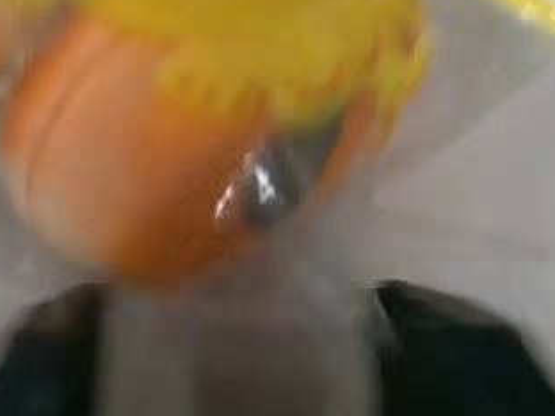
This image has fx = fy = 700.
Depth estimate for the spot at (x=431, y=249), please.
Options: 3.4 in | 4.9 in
4.9 in

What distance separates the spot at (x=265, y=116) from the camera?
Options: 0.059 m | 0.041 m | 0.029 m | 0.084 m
0.084 m

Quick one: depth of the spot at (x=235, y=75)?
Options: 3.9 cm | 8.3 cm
8.3 cm

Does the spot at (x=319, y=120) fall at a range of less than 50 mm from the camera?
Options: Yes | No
No

